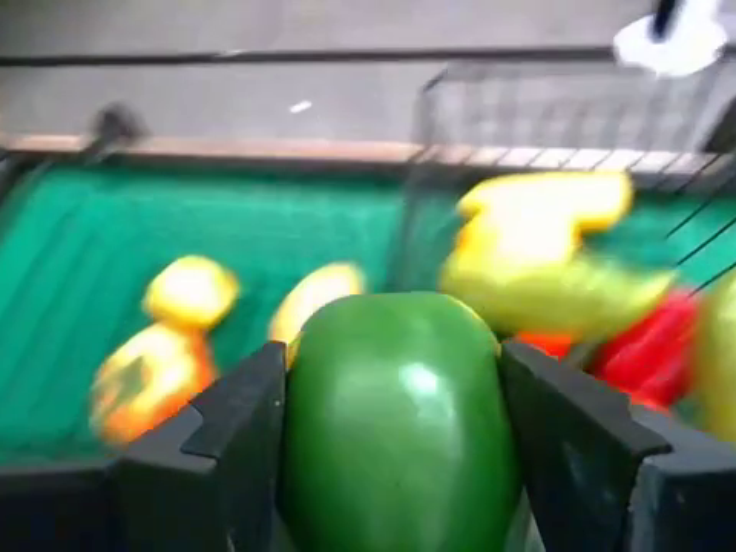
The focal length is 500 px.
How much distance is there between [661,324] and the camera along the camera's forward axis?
0.997 feet

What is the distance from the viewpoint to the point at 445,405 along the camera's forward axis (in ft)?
0.290

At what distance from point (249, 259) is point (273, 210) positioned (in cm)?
5.7

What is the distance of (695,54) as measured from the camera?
5.411 ft

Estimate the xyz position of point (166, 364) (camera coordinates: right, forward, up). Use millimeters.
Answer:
(-139, 339, -61)

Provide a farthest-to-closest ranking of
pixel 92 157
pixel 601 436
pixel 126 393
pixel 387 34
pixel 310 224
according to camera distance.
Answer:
pixel 387 34
pixel 92 157
pixel 310 224
pixel 126 393
pixel 601 436

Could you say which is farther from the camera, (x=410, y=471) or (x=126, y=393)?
(x=126, y=393)

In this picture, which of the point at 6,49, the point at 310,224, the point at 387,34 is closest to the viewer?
the point at 310,224

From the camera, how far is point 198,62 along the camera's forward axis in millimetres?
2056

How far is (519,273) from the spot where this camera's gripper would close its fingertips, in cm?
24.0

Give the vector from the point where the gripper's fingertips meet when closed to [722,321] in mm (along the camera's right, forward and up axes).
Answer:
(177, 153, -5)

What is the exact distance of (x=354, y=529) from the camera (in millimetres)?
81

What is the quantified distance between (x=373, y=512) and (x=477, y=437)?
0.022 meters

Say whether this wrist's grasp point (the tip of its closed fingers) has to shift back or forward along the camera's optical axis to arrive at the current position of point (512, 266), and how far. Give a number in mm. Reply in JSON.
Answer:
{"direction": "forward", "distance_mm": 224}

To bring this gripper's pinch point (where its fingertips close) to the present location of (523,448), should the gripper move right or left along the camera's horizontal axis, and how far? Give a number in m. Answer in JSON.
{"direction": "right", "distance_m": 0.022}

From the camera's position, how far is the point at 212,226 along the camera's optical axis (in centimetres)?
48.1

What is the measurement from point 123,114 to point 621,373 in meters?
0.558

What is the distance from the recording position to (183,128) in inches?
72.78

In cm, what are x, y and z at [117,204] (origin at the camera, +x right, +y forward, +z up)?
(-26.6, 51.9, 7.6)

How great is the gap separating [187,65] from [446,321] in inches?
89.80

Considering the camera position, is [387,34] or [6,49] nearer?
[387,34]

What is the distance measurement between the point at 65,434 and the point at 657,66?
190.6 centimetres

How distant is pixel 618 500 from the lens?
0.222 ft

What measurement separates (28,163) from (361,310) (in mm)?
643

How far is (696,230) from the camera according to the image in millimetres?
400

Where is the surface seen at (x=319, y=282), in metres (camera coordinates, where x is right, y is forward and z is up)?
(-0.036, 0.366, -0.005)

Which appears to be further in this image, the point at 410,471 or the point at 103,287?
the point at 103,287
